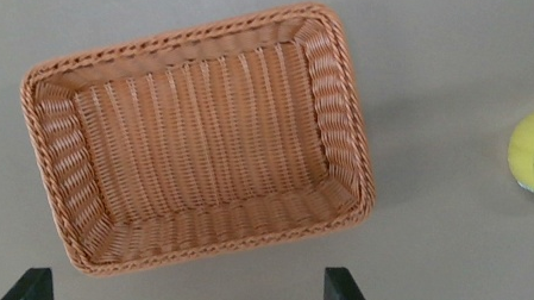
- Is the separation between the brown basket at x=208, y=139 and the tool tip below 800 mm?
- yes
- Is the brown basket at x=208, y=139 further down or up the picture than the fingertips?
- up
